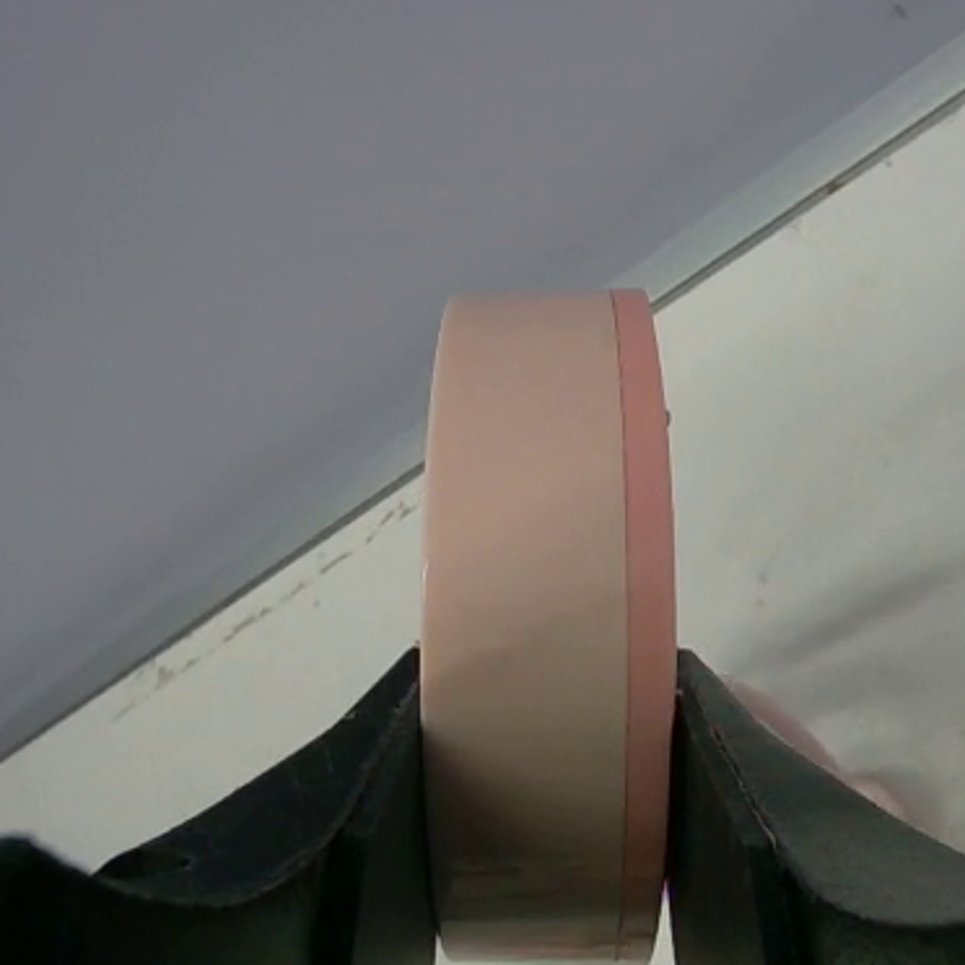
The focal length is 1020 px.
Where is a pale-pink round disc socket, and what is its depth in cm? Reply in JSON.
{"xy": [548, 478], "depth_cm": 11.1}
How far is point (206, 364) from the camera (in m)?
0.41
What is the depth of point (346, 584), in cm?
47.5
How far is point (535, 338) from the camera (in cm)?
12.1
